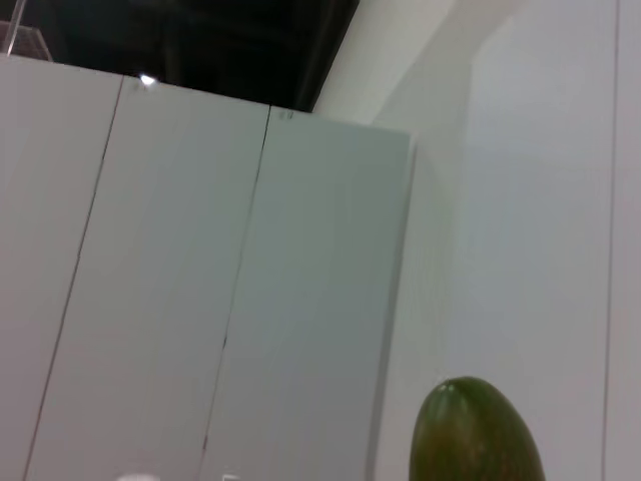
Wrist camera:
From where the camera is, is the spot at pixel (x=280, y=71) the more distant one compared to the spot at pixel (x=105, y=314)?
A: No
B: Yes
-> B: Yes
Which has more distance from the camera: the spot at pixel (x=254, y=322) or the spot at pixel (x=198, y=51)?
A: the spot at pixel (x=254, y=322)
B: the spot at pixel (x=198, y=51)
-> B: the spot at pixel (x=198, y=51)
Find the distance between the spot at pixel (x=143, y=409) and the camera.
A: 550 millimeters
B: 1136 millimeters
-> B: 1136 millimeters
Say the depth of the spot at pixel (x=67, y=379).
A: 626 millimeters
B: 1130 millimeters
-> B: 1130 millimeters
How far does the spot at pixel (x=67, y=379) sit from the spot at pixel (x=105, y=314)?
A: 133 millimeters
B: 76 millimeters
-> A: 133 millimeters
